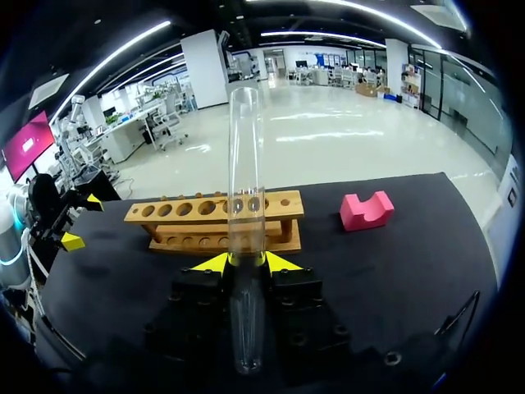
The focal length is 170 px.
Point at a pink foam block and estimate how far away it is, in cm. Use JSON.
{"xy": [359, 215], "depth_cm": 20.4}
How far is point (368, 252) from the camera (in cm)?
19.4
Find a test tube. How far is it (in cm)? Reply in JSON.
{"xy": [244, 205], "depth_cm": 9.2}
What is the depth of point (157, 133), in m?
2.733
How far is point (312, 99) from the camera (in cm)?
377.3
